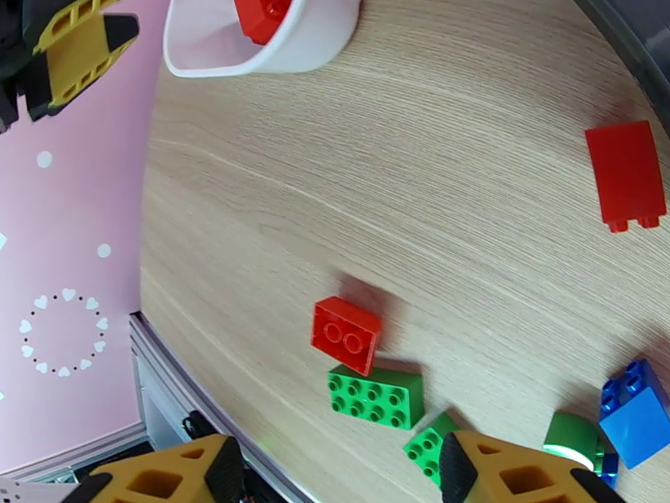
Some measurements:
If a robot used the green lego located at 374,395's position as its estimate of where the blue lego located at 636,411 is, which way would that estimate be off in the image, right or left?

left

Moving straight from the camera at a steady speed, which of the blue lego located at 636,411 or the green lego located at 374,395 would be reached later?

the green lego

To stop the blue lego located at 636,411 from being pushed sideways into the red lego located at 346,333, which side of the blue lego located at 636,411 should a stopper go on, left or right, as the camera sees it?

left

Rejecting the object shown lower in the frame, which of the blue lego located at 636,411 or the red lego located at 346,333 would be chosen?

the red lego

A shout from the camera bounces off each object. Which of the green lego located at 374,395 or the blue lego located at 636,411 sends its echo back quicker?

the blue lego

